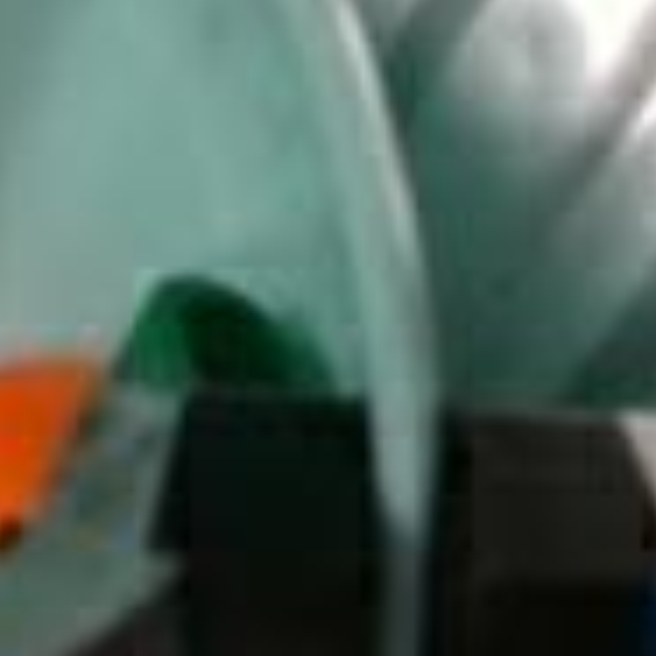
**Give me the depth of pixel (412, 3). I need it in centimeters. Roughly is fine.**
It's about 15 centimeters away.

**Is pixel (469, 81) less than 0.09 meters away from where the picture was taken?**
Nope.

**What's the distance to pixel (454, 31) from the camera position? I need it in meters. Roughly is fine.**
Roughly 0.15 meters.

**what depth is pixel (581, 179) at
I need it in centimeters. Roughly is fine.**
I'd estimate 15 centimeters.

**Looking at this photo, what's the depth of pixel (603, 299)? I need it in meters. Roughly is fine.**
Somewhere near 0.15 meters.

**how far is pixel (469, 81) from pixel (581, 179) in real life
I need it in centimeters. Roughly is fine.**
That's roughly 2 centimeters.

